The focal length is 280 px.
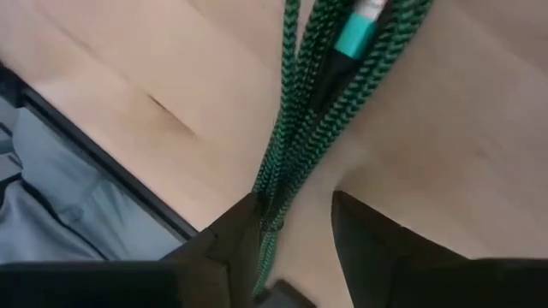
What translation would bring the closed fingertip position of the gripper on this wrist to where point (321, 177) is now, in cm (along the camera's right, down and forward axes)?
(0.9, -1.0, 0.1)

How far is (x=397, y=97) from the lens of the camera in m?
0.086

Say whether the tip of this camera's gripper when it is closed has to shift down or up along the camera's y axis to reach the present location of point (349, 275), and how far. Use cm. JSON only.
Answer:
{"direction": "down", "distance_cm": 1.9}

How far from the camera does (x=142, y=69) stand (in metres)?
0.123

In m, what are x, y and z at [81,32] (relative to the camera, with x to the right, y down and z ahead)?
(-0.089, -0.058, 0.128)

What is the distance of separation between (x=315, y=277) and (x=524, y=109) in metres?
0.108

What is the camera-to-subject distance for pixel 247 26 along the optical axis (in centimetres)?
9.5

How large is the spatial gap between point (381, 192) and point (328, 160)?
2.3cm

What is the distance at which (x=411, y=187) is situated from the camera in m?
0.098

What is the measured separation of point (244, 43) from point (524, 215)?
107 millimetres

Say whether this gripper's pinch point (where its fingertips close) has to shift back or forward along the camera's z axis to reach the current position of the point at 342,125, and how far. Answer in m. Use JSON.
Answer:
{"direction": "back", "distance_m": 0.023}

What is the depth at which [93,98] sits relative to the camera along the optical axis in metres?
0.146

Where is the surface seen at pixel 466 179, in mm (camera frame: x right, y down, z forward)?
(63, 8, 89)

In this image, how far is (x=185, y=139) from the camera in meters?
0.132

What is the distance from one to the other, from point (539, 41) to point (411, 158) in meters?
0.043

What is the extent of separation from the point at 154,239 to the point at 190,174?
0.223ft

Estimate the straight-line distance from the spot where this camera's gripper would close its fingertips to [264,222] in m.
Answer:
0.017

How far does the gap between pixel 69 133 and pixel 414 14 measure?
0.187 metres

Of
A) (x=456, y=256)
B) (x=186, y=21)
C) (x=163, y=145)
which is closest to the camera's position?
(x=456, y=256)

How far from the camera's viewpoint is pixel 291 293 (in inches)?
5.70

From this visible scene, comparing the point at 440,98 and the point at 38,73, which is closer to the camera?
the point at 440,98

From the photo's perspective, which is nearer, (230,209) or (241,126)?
(230,209)

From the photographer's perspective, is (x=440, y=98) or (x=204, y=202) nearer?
(x=440, y=98)

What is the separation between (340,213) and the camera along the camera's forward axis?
93 mm

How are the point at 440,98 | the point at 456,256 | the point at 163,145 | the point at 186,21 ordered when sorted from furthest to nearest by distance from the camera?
the point at 163,145 > the point at 186,21 > the point at 440,98 > the point at 456,256

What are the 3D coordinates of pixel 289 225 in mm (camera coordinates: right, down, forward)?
(8, 33, 130)

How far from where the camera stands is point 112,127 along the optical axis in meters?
0.150
